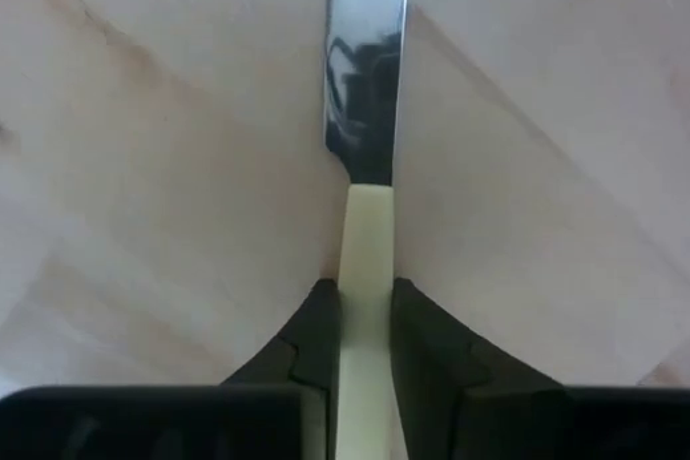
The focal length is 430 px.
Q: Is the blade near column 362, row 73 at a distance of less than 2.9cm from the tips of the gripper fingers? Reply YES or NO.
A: NO.
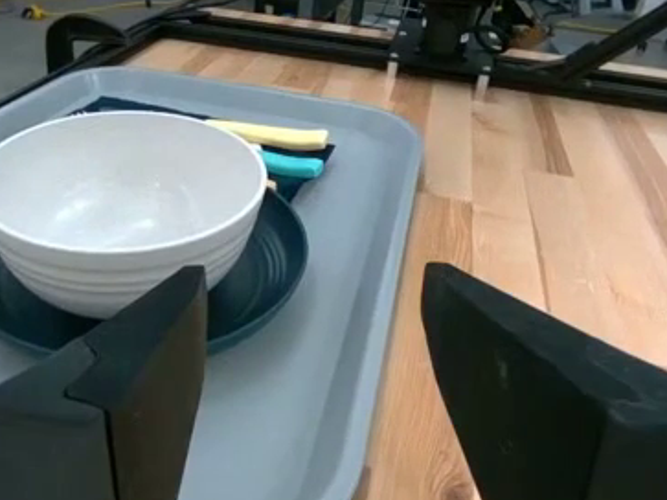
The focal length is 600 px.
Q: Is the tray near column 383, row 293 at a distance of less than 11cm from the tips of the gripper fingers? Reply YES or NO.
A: NO.
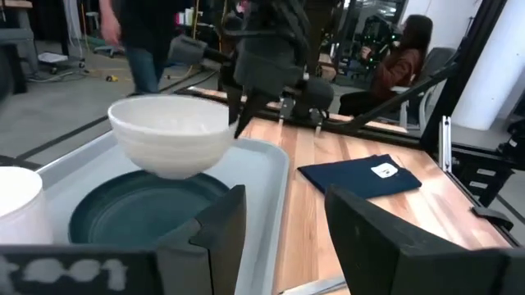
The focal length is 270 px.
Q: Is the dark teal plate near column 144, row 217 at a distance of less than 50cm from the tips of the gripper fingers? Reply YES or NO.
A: YES.
